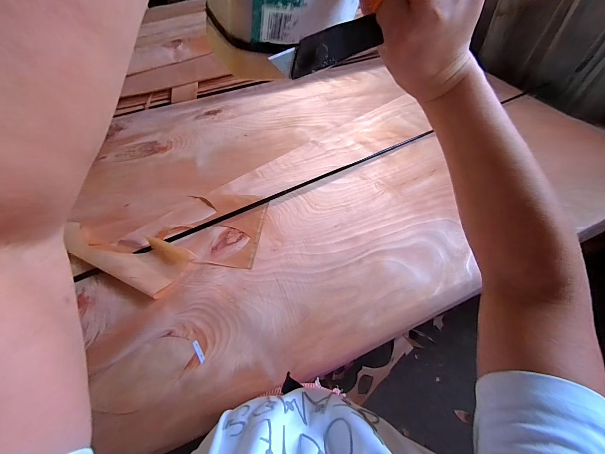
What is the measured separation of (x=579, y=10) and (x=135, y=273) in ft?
7.80

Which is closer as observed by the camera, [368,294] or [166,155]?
[368,294]

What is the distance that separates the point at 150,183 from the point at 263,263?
60.3 cm

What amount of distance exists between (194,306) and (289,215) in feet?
1.39

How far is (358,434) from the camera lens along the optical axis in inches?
9.80

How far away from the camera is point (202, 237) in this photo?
0.93m

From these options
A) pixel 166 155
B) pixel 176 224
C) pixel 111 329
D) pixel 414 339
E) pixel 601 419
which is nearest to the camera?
pixel 601 419

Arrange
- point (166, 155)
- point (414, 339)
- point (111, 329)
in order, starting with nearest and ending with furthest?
point (111, 329)
point (166, 155)
point (414, 339)

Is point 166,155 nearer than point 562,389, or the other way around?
point 562,389

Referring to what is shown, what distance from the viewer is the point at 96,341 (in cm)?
74.9

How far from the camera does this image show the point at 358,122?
1.29 m

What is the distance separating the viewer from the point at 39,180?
0.375 feet

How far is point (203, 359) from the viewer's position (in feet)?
2.36

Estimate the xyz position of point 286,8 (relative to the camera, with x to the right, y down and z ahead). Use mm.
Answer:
(-12, -164, 201)

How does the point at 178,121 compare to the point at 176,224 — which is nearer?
the point at 176,224

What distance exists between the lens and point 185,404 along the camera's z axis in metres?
0.66

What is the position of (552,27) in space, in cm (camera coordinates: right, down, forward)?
(137.8, -109.5, 146.8)

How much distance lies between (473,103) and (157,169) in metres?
1.18

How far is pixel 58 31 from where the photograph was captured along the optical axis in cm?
9.8

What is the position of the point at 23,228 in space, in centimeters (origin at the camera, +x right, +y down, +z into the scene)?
(-13.1, 0.1, 12.5)

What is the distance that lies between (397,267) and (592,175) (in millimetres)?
1115

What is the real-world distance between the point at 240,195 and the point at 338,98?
0.83 m

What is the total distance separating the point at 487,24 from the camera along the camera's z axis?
166.7 centimetres
